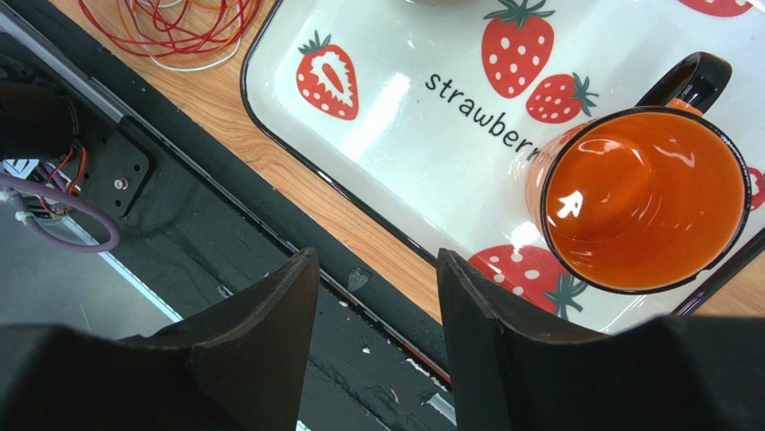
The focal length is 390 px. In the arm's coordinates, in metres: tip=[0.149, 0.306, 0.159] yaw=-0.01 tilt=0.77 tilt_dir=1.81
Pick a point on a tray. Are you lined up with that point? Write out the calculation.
Tray: at (400, 136)
Going straight down, the gripper lands at: (423, 209)
Offset right in the image ≈ -0.019 m
Offset up in the image ≈ 0.054 m
Image right, in the arm's axes = (cos(yaw), sin(yaw)) = (cos(-0.01), sin(-0.01)) = (1.000, -0.010)
Image up, in the arm's axes = (-sin(yaw), cos(yaw)) = (0.010, 1.000)
Move = offset right · image right + offset up · image up = -0.019 · (1.000, -0.010) + 0.054 · (0.010, 1.000) = (-0.018, 0.054) m
Goal = tip + move = (0.149, 0.306) + (-0.018, 0.054) = (0.131, 0.360) m
Distance to move = √((-0.018)² + 0.054²) = 0.057 m
Lined up (within 0.02 m)? 0.057 ≥ 0.02, so no
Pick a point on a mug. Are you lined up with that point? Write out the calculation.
Mug: at (638, 193)
Going straight down, the gripper lands at: (423, 209)
Offset right in the image ≈ 0.141 m
Offset up in the image ≈ 0.015 m
Image right, in the arm's axes = (cos(yaw), sin(yaw)) = (cos(-0.01), sin(-0.01)) = (1.000, -0.010)
Image up, in the arm's axes = (-sin(yaw), cos(yaw)) = (0.010, 1.000)
Move = offset right · image right + offset up · image up = 0.141 · (1.000, -0.010) + 0.015 · (0.010, 1.000) = (0.141, 0.014) m
Goal = tip + move = (0.149, 0.306) + (0.141, 0.014) = (0.290, 0.320) m
Distance to move = √(0.141² + 0.014²) = 0.142 m
Lined up (within 0.02 m)? 0.142 ≥ 0.02, so no
